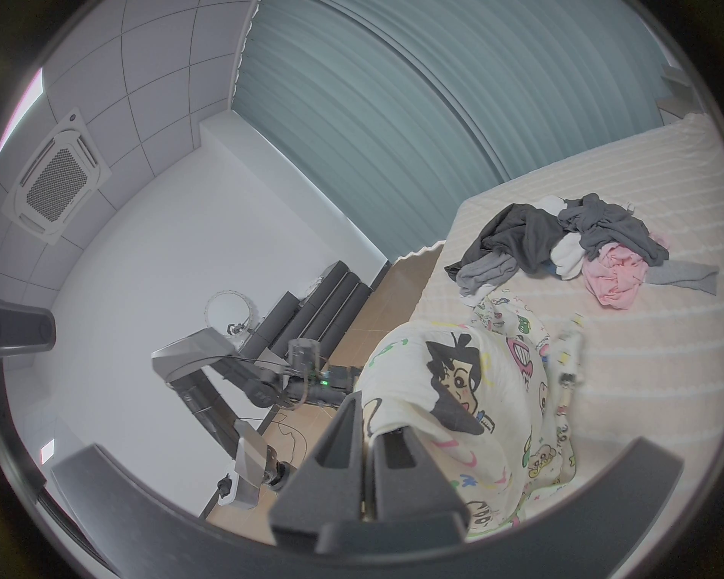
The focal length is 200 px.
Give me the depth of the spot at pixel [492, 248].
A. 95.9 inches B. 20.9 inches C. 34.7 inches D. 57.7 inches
B.

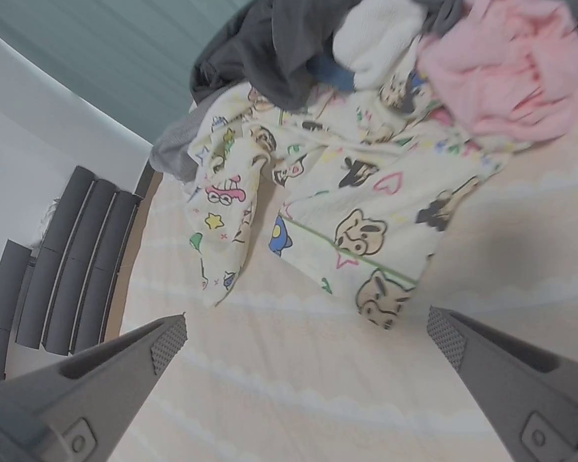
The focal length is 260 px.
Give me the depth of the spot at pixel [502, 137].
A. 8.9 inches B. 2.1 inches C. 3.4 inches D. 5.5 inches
D.

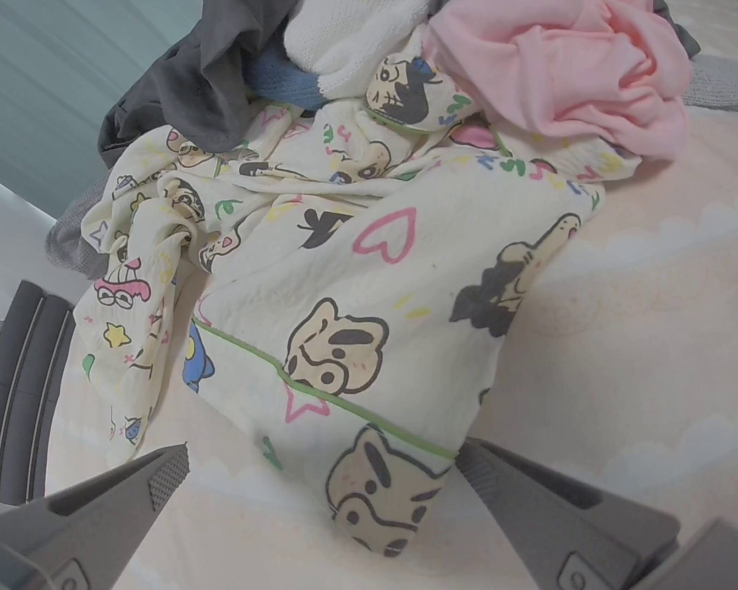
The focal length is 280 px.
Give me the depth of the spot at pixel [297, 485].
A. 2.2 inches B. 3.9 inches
B.

